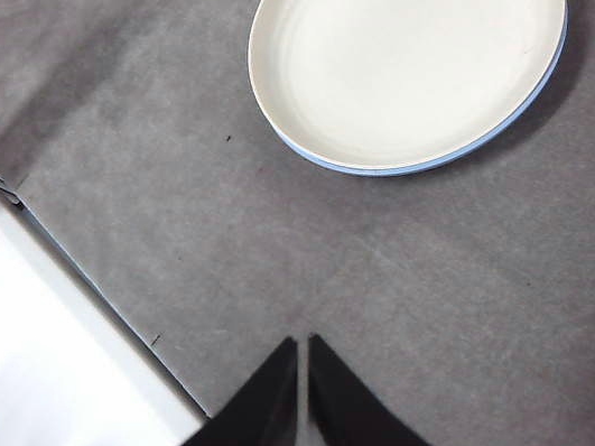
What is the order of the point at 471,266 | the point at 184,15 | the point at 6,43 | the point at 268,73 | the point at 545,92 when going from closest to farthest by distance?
1. the point at 471,266
2. the point at 545,92
3. the point at 268,73
4. the point at 184,15
5. the point at 6,43

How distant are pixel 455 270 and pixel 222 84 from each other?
0.24 meters

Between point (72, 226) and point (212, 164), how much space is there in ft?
0.43

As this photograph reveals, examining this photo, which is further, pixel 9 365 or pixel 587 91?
pixel 9 365

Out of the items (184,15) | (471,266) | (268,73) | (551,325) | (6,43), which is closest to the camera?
(551,325)

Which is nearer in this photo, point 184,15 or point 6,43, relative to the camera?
point 184,15

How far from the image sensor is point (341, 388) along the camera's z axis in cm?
9.3

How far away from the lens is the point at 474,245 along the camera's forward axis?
0.29 metres

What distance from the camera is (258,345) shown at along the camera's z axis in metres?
0.32

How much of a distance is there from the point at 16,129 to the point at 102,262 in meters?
0.20

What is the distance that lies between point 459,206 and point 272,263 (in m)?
0.12

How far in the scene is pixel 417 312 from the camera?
0.956 feet

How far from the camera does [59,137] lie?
465 mm

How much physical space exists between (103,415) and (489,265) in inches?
10.51

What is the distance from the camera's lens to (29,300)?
0.40 meters

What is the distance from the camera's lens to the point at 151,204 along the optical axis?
0.40 metres

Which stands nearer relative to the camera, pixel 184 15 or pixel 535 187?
pixel 535 187

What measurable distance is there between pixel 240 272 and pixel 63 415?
160mm

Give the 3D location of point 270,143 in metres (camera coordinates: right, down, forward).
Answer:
(-0.020, -0.059, 0.377)

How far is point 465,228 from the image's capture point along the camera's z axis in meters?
0.30

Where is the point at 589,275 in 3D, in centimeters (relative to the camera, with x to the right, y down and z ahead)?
(15.3, 2.7, 26.4)

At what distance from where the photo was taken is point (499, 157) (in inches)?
12.03

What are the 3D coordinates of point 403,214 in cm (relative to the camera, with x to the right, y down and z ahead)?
(6.7, -0.5, 31.7)
